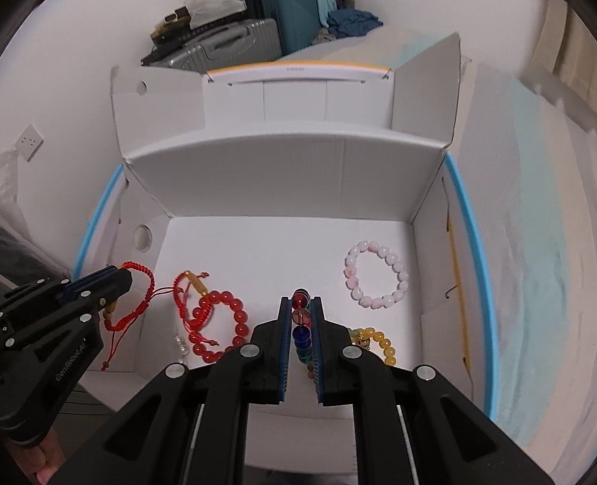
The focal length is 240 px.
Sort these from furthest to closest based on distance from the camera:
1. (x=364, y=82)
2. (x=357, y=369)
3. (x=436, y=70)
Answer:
1. (x=364, y=82)
2. (x=436, y=70)
3. (x=357, y=369)

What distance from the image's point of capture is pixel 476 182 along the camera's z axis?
298mm

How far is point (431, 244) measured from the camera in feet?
0.69

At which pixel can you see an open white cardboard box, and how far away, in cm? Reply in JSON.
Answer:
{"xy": [281, 176], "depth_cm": 23.0}

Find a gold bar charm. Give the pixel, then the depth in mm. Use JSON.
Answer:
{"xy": [196, 283], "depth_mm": 252}

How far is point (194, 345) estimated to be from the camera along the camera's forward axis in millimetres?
222

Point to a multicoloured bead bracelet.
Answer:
(301,335)

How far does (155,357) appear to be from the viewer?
0.728 ft

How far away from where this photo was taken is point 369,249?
25.9 centimetres

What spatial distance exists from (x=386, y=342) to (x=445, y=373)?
7.0 cm

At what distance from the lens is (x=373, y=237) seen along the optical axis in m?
0.27

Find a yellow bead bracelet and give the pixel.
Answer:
(382, 343)

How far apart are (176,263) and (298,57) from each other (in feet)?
2.36

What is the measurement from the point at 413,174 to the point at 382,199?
4.8 centimetres

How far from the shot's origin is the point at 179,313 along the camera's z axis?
24.5 centimetres

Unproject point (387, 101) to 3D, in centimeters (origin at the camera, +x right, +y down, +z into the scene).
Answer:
(15.3, -24.4, 34.2)

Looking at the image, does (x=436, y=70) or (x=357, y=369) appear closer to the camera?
(x=357, y=369)

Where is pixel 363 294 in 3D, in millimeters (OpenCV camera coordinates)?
(67, 54, 236)

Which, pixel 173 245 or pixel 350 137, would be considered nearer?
pixel 350 137

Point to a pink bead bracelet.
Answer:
[376,275]

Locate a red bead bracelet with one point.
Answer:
(235,324)

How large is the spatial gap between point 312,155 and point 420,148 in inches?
3.83

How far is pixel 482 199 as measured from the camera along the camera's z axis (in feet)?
0.92
